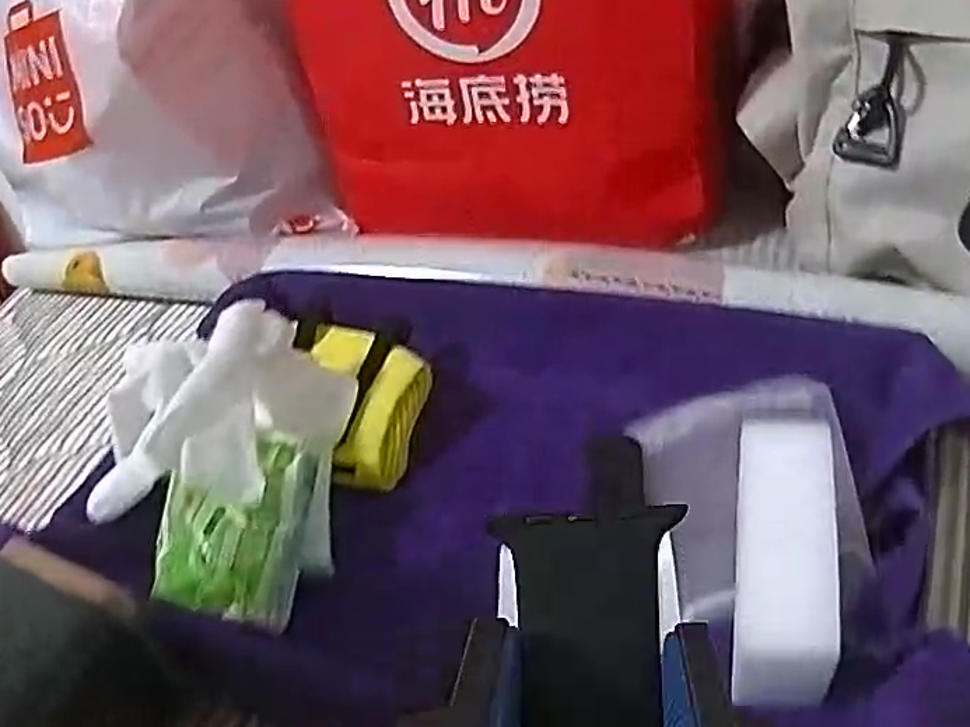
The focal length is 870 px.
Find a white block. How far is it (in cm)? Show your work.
Position in the image: (787, 481)
Edges: (736, 561), (838, 564)
Size in the image = sqrt((838 - 736)^2 + (564 - 561)^2) = 102 px
True size ≈ 3.0 cm
Depth = focal length * true size / size in the image = 870 * 3.0 / 102 = 25.6 cm
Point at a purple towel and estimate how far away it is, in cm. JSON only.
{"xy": [539, 374], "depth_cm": 39.1}
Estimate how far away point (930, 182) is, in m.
0.36
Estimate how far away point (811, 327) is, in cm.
35.8
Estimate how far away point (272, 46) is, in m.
0.47
